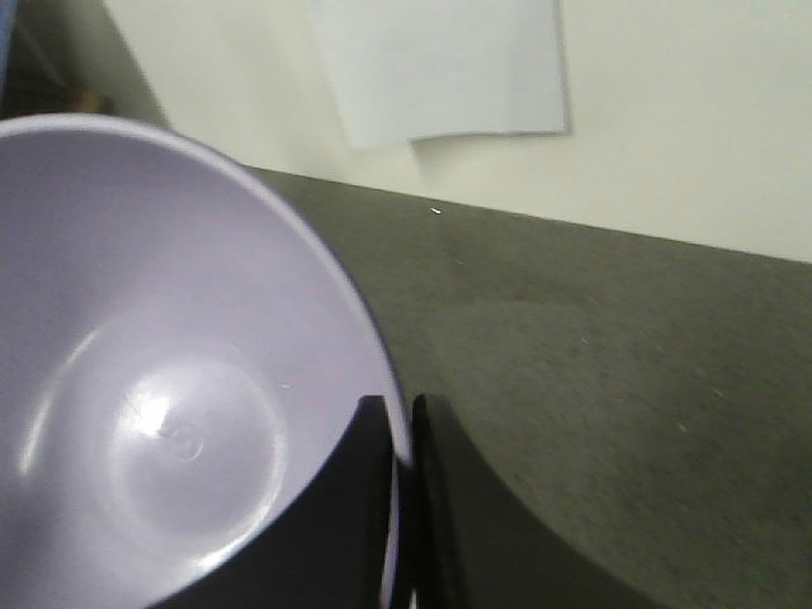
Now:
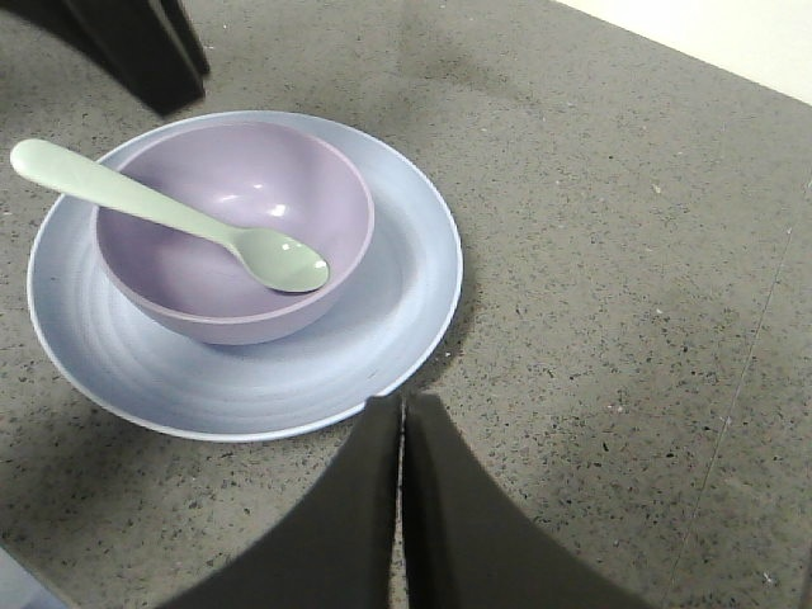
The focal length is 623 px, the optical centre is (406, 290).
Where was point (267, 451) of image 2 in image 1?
out of view
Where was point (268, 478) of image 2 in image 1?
out of view
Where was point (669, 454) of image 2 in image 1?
out of view
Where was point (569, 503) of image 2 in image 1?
out of view
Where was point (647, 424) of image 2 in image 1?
out of view
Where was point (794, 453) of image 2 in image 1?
out of view
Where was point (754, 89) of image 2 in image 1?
[766, 262]
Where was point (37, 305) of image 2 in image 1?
out of view
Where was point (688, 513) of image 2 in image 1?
out of view
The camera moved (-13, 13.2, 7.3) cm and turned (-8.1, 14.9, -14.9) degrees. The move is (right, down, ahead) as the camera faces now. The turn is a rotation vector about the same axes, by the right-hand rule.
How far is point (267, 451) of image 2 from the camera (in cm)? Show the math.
Same point in image 1: out of view, so can't triangulate
Depth by eye ~ 30.0 cm
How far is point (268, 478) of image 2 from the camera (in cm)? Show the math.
Same point in image 1: out of view, so can't triangulate
Depth by eye ~ 29.2 cm
